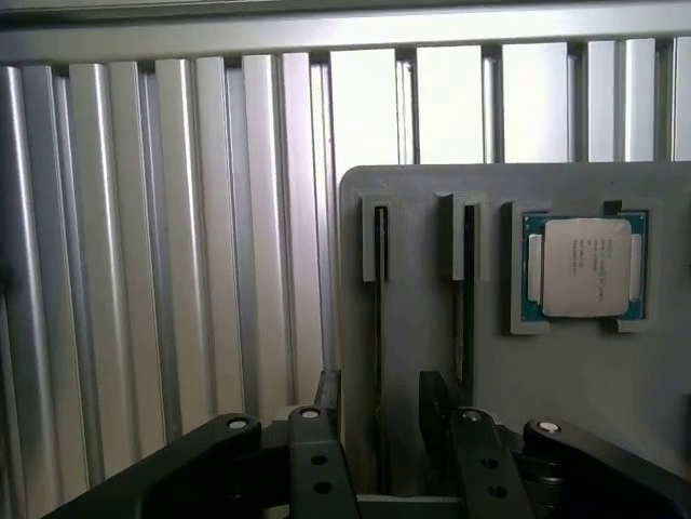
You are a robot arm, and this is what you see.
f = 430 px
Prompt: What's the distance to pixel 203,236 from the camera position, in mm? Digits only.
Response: 202

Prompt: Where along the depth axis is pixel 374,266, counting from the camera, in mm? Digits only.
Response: 173

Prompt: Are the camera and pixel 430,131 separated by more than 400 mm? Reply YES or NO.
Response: NO.

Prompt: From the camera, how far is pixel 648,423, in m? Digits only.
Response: 0.198

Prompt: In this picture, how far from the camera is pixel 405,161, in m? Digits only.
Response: 0.199

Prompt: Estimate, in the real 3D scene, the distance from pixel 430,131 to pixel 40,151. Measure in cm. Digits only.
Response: 18.4

